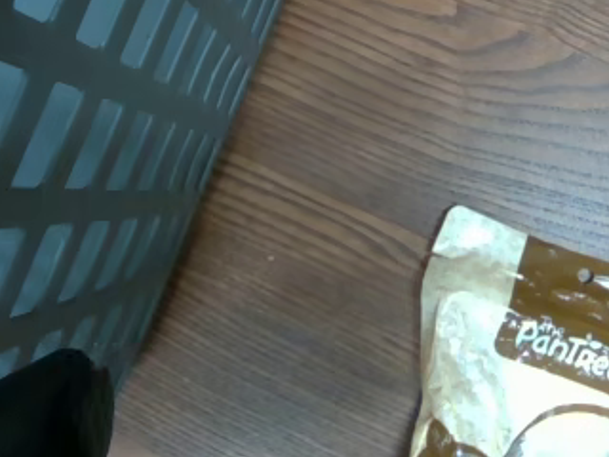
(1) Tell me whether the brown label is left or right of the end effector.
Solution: Right
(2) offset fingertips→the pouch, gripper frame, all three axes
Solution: 7.4 cm to the right / 16.4 cm down / 15.0 cm forward
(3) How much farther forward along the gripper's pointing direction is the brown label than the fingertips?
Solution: 16.8 cm
